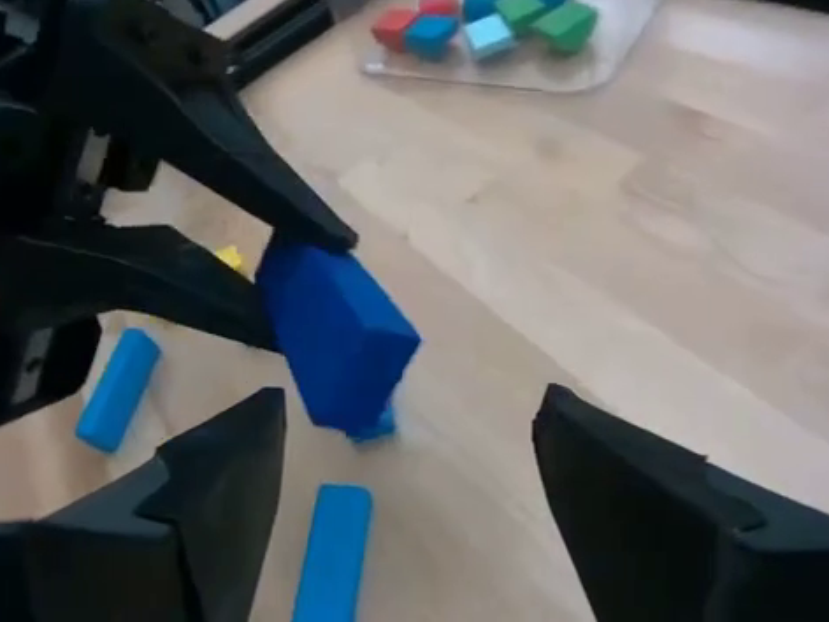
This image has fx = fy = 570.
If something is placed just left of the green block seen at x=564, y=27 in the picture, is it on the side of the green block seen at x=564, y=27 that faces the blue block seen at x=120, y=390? yes
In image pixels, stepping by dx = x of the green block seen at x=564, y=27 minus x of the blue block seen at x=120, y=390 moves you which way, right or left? right
